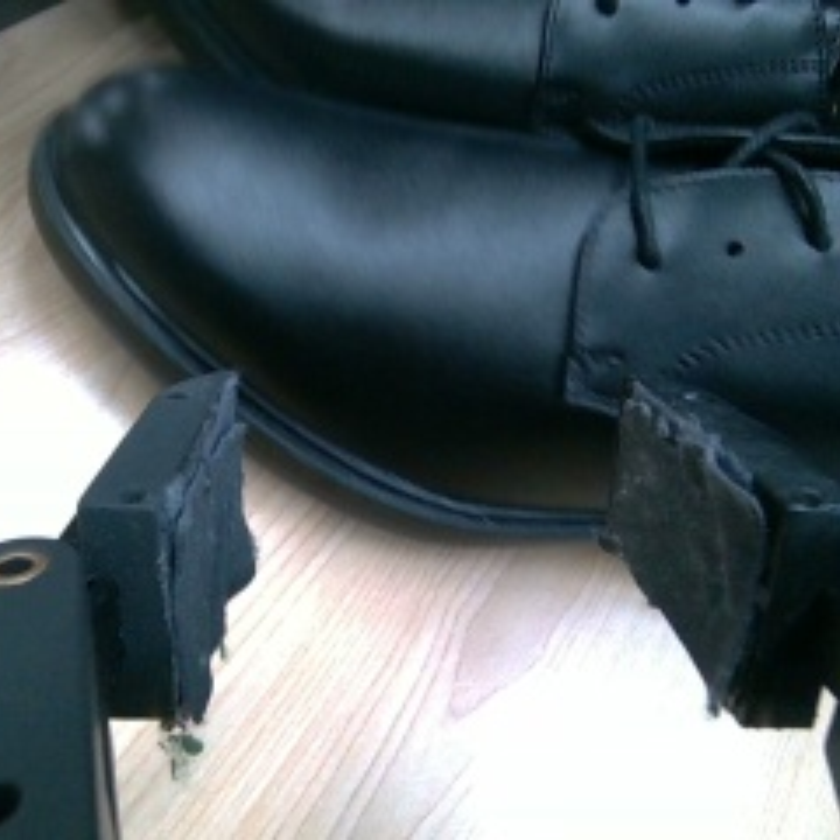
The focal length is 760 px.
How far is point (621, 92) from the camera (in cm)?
19.4
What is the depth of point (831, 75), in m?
0.20
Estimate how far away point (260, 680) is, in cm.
18.3
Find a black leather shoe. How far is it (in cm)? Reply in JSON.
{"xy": [439, 274], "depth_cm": 17.1}
